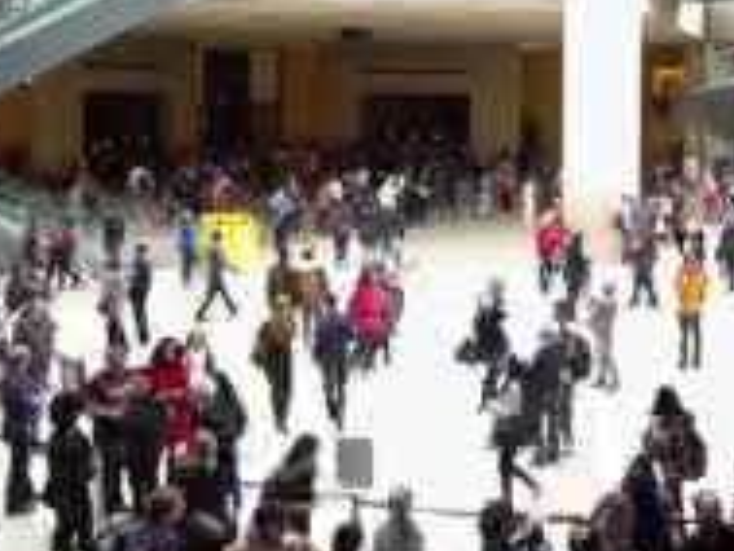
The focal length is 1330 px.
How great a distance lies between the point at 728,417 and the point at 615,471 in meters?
1.90

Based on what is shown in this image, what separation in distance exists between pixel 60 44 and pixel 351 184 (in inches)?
219

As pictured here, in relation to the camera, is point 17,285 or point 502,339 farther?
point 17,285

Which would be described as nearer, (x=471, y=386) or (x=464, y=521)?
(x=464, y=521)

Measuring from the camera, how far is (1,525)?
9342mm

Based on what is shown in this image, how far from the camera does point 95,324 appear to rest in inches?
679

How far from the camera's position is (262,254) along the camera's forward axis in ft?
76.4

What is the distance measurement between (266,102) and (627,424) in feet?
108

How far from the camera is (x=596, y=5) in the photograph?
23.4 metres

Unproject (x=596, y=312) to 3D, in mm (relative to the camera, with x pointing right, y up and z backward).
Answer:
(2175, -350, -12486)

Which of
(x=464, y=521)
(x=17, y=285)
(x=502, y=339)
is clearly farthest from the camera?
(x=17, y=285)

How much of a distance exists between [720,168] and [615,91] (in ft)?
30.3

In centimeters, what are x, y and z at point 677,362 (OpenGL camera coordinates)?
(326, -92, -1378)

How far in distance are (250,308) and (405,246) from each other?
6.44m

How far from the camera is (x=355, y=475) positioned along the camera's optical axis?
832 cm

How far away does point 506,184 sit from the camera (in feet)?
97.5

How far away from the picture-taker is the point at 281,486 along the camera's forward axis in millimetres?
7048

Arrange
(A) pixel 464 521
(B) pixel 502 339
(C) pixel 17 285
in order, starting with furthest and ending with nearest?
(C) pixel 17 285, (B) pixel 502 339, (A) pixel 464 521

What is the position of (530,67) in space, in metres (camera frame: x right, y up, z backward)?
(5.75, 7.28, -46.08)

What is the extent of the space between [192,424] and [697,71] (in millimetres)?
27531

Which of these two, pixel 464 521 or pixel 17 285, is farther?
pixel 17 285

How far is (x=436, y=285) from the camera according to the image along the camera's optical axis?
1942cm

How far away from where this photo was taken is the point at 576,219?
23.6 metres
